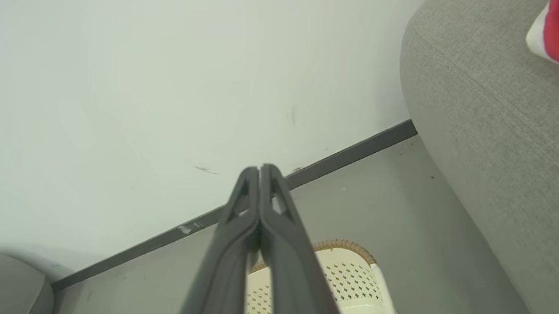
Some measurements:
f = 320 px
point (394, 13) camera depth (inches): 21
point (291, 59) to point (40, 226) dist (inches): 35
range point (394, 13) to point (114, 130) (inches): 23
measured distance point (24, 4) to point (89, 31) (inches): 4
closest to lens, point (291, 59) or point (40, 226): point (291, 59)
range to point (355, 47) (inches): 23
